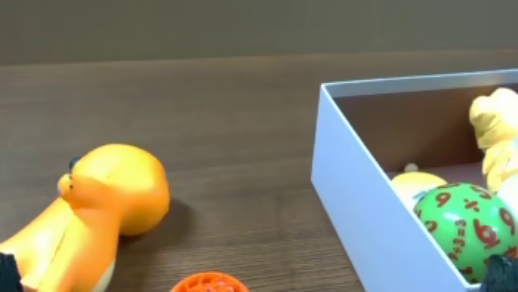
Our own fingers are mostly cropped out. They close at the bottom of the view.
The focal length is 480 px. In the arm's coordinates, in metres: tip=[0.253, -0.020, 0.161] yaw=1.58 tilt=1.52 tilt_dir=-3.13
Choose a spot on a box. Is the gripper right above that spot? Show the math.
Box: at (391, 120)
Spot straight below the gripper: below the picture
Offset right in the picture ≈ 0.114 m
Offset up in the picture ≈ 0.269 m
Picture right, in the arm's axes = (cos(yaw), sin(yaw)) = (cos(1.58), sin(1.58)) = (-0.009, 1.000)
Picture up, in the arm's axes = (-sin(yaw), cos(yaw)) = (-1.000, -0.009)
Move = offset right · picture right + offset up · picture up = 0.114 · (-0.009, 1.000) + 0.269 · (-1.000, -0.009) = (-0.270, 0.112) m
Goal = tip + move = (0.253, -0.020) + (-0.270, 0.112) = (-0.017, 0.092) m
Distance to move = √((-0.270)² + 0.112²) = 0.292 m
Lined up (within 0.02 m)? 0.292 ≥ 0.02, so no
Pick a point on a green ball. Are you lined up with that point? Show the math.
Green ball: at (466, 217)
Spot straight below the gripper: below the picture
Offset right in the picture ≈ 0.128 m
Offset up in the picture ≈ 0.149 m
Picture right, in the arm's axes = (cos(yaw), sin(yaw)) = (cos(1.58), sin(1.58)) = (-0.009, 1.000)
Picture up, in the arm's axes = (-sin(yaw), cos(yaw)) = (-1.000, -0.009)
Move = offset right · picture right + offset up · picture up = 0.128 · (-0.009, 1.000) + 0.149 · (-1.000, -0.009) = (-0.150, 0.127) m
Goal = tip + move = (0.253, -0.020) + (-0.150, 0.127) = (0.103, 0.107) m
Distance to move = √((-0.150)² + 0.127²) = 0.197 m
Lined up (within 0.02 m)? 0.197 ≥ 0.02, so no
